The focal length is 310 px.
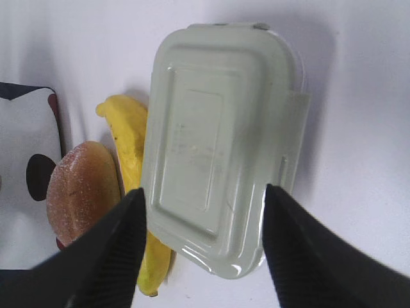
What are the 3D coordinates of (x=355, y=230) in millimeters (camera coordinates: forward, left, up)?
(190, -90, -53)

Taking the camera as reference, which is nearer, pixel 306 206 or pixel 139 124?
pixel 306 206

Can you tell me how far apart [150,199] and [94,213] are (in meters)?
0.109

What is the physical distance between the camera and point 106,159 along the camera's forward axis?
32.0 centimetres

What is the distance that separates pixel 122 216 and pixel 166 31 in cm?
22.2

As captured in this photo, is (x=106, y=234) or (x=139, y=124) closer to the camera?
(x=106, y=234)

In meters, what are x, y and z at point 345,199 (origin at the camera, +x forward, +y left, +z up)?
(0.193, -0.084, -0.035)

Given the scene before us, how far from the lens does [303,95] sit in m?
0.160

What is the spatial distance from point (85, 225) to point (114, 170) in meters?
0.061

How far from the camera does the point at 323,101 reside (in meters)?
0.198

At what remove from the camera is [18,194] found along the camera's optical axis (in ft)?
1.132

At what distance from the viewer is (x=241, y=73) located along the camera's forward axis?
164mm

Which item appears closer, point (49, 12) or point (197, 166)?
point (197, 166)

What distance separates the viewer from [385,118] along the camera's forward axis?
0.177 meters

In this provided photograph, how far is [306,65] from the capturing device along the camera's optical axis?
20.3cm

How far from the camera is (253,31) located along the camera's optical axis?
0.537ft

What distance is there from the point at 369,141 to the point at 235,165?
8.0 centimetres
